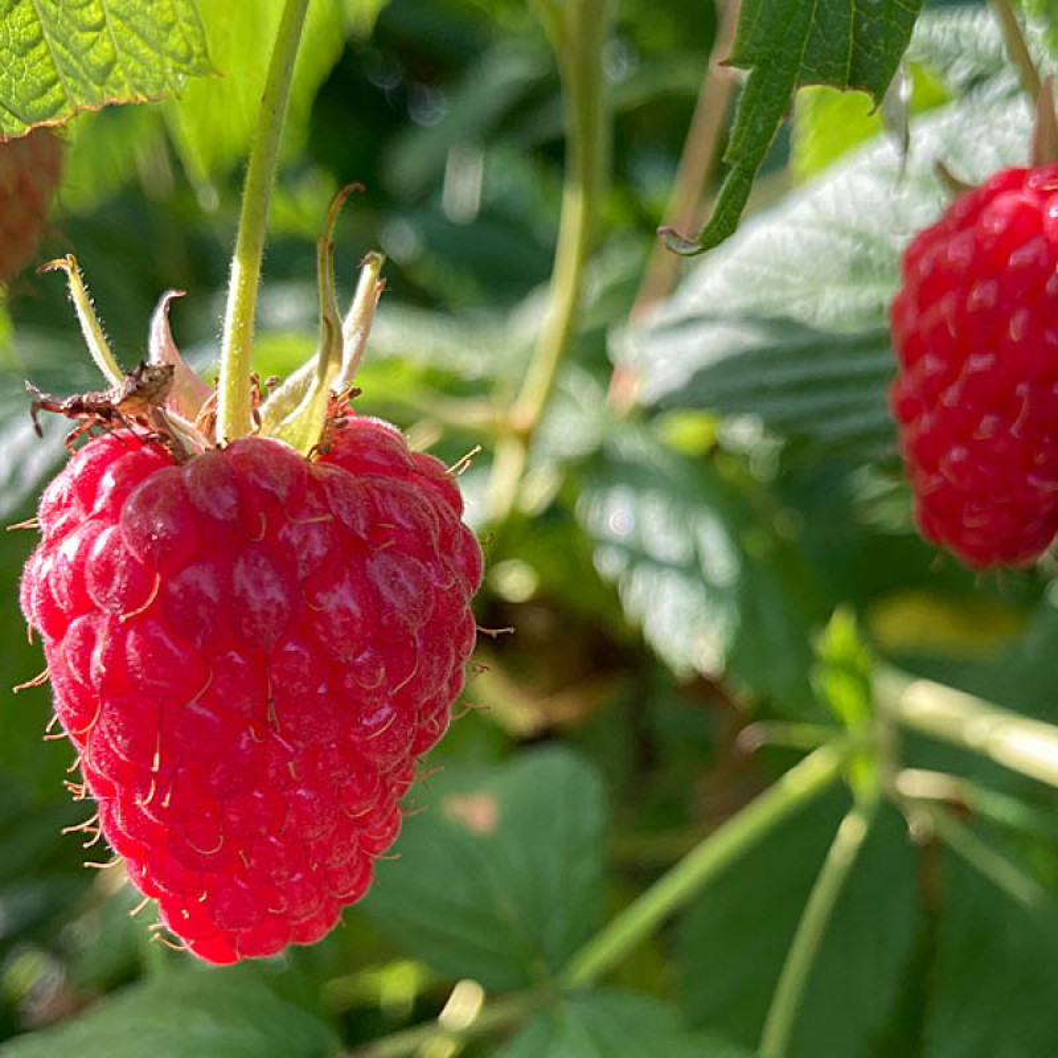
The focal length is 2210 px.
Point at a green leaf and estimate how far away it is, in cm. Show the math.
Pixel: (820, 288)
Edges: (705, 407), (1011, 86)
Span in pixels = √((1011 − 705)² + (407 − 86)²) = 443 px
Real span ≈ 3.1 cm
Distance = focal length × real span ÷ span in pixels = 2210 × 3.1 ÷ 443 = 15.5 cm
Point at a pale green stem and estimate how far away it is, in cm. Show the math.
Pixel: (705, 864)
Edges: (562, 983), (845, 745)
Span in pixels = √((845 − 562)² + (983 − 745)²) = 370 px
Real span ≈ 2.6 cm
Distance = focal length × real span ÷ span in pixels = 2210 × 2.6 ÷ 370 = 15.5 cm
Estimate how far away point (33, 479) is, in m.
0.136
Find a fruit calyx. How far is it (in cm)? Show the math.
Pixel: (199, 398)
Edges: (35, 404), (365, 340)
Span in pixels = √((365 − 35)² + (404 − 340)²) = 336 px
Real span ≈ 1.7 cm
Distance = focal length × real span ÷ span in pixels = 2210 × 1.7 ÷ 336 = 11.2 cm
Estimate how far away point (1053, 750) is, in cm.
15.3
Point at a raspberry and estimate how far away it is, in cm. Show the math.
Pixel: (251, 665)
Edges: (236, 959), (263, 439)
Span in pixels = √((263 − 236)² + (959 − 439)²) = 521 px
Real span ≈ 2.6 cm
Distance = focal length × real span ÷ span in pixels = 2210 × 2.6 ÷ 521 = 11.0 cm
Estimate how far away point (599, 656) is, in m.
0.198
